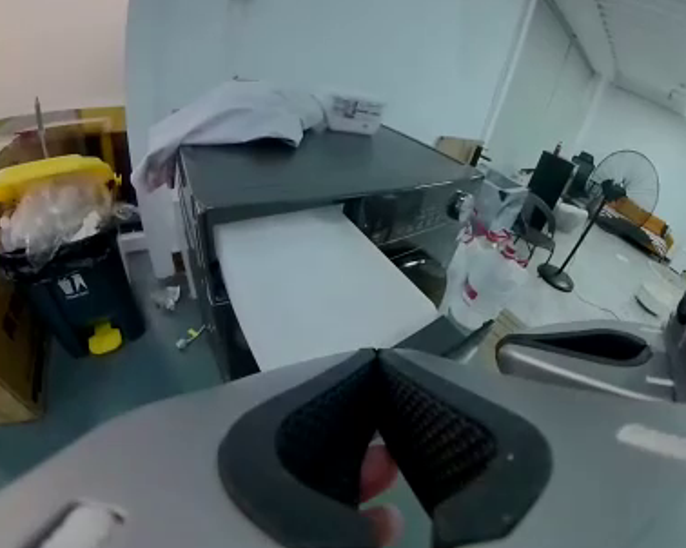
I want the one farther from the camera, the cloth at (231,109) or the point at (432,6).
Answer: point at (432,6)
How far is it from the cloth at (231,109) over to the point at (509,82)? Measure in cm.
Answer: 218.3
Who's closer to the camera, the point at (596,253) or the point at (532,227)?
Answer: point at (532,227)
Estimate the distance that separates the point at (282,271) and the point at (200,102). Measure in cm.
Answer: 35.7
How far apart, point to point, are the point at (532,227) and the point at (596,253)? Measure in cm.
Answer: 170.4
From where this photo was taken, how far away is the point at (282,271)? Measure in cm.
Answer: 27.3
